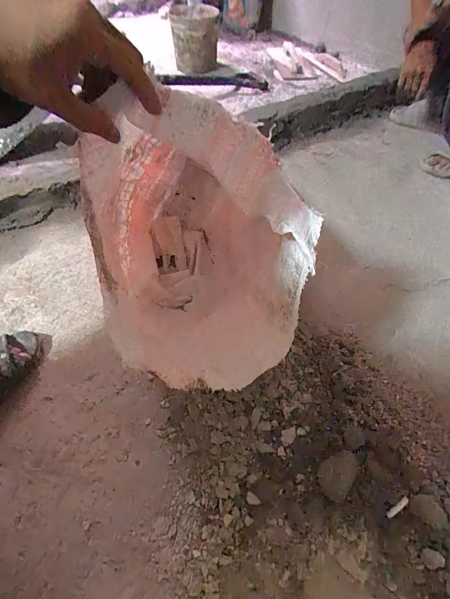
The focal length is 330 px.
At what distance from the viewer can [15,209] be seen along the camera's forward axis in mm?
793

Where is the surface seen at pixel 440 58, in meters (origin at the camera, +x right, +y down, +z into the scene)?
(0.589, -0.659, 0.897)

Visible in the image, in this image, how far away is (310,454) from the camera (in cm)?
47.2

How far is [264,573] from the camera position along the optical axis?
1.300 ft

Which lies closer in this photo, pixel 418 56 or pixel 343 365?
pixel 343 365

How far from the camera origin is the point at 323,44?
4.355 ft

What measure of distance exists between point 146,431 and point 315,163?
930 mm

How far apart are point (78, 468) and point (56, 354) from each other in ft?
0.678

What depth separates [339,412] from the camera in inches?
19.89

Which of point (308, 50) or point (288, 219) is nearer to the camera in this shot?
point (288, 219)

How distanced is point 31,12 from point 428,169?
3.347 ft

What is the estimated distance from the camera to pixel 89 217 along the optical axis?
1.044 ft

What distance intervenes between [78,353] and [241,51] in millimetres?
1777

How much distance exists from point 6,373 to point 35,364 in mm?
44

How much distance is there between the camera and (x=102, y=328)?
0.625 meters

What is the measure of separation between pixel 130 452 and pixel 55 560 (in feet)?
0.488

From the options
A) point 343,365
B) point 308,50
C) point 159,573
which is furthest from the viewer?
point 308,50

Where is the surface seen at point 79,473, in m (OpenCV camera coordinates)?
(-0.214, 0.256, 0.484)

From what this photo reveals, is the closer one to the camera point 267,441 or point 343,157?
point 267,441

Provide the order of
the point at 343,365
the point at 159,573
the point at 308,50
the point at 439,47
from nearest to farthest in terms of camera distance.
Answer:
the point at 159,573 → the point at 343,365 → the point at 439,47 → the point at 308,50

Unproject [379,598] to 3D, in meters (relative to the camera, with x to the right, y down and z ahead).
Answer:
(0.189, 0.367, 0.403)

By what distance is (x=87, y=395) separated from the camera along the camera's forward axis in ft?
1.802

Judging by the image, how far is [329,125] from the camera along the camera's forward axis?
3.327 feet
